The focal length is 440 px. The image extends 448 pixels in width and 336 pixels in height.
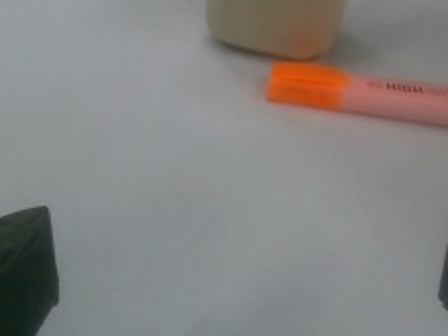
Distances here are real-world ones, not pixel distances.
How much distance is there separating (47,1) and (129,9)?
59mm

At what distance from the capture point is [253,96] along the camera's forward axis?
25.0 cm

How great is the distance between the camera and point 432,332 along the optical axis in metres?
0.153

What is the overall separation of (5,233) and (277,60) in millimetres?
228

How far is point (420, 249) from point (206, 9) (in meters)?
0.184

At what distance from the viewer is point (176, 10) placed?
319mm

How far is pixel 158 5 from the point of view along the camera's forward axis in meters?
0.324

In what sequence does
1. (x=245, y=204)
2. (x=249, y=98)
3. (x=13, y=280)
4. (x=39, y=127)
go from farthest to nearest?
(x=249, y=98) > (x=39, y=127) > (x=245, y=204) > (x=13, y=280)

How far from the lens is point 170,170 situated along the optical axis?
20.3 cm

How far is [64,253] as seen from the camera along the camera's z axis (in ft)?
0.543

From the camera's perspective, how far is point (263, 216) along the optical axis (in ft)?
0.612

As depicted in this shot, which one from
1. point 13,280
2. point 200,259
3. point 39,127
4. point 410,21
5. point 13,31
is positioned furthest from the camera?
point 410,21

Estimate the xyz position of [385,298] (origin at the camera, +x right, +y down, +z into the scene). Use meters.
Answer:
(0.060, 0.048, 0.162)

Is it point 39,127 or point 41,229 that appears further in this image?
point 39,127

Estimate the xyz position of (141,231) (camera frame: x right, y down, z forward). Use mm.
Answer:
(-33, 26, 176)

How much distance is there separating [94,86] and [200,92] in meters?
0.059

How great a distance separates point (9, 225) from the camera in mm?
81

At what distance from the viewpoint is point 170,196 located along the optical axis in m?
0.191

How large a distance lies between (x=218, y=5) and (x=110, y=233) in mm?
157

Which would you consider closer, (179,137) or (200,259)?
(200,259)

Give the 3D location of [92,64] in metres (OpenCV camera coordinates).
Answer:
(-0.078, -0.061, 0.262)

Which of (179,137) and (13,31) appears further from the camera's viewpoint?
(13,31)
